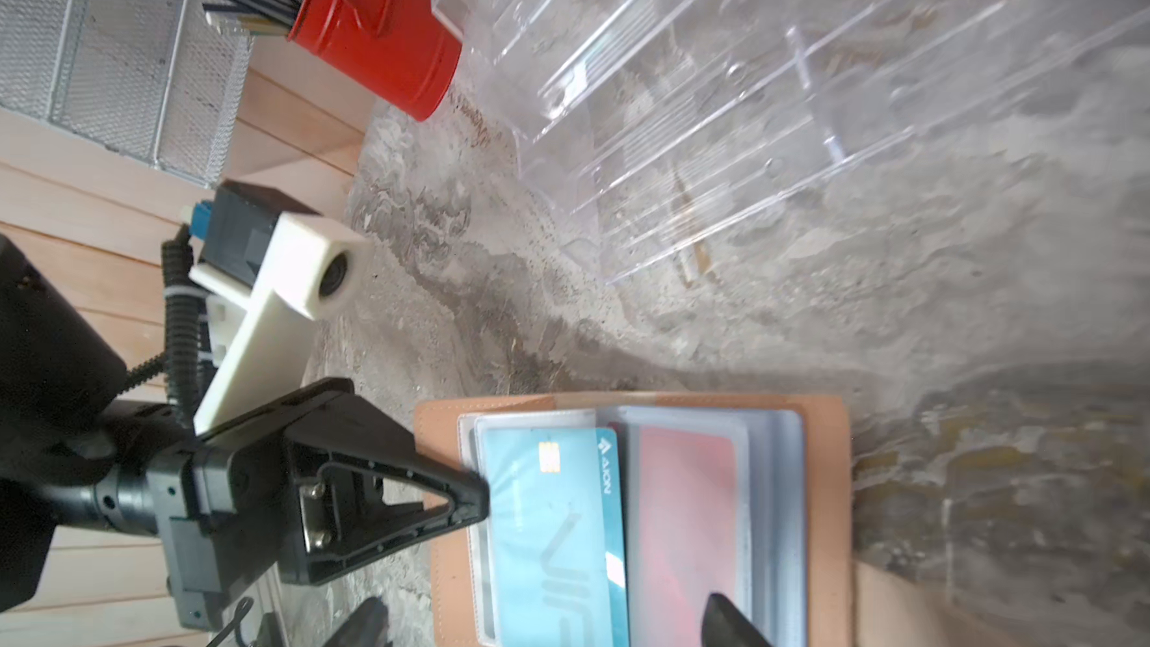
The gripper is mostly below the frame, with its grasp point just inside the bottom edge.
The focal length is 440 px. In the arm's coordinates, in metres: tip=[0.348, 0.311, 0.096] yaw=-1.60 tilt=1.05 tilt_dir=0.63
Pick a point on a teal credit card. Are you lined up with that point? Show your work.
Teal credit card: at (552, 471)
Going straight down, the gripper lands at: (677, 594)
Error right in the image ≈ -0.036 m
Error up in the image ≈ 0.035 m
Image right, in the arm's axes = (cos(yaw), sin(yaw)) = (cos(-1.60), sin(-1.60)) = (-0.029, -1.000)
Image up, in the arm's axes = (-sin(yaw), cos(yaw)) = (1.000, -0.029)
Move = error right × image right + error up × image up = -0.036 × (-0.029, -1.000) + 0.035 × (1.000, -0.029) = (0.036, 0.035) m
Goal = tip + move = (0.348, 0.311) + (0.036, 0.035) = (0.384, 0.346) m
Distance to move = √(0.036² + 0.035²) = 0.050 m
Lined up (within 0.02 m)? 0.050 ≥ 0.02, so no
